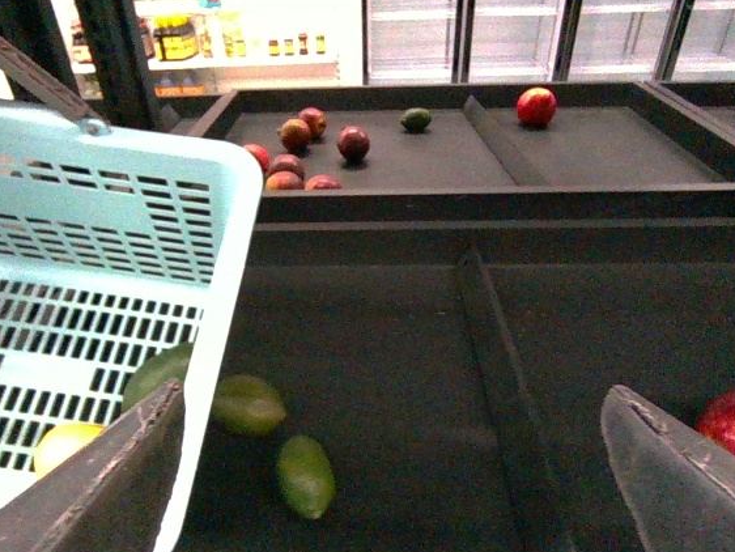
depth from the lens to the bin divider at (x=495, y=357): 24.7 inches.
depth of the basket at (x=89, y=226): 17.8 inches.
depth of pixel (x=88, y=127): 14.2 inches.
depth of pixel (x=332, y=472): 20.8 inches.
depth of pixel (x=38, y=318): 19.5 inches.
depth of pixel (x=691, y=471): 3.1 inches.
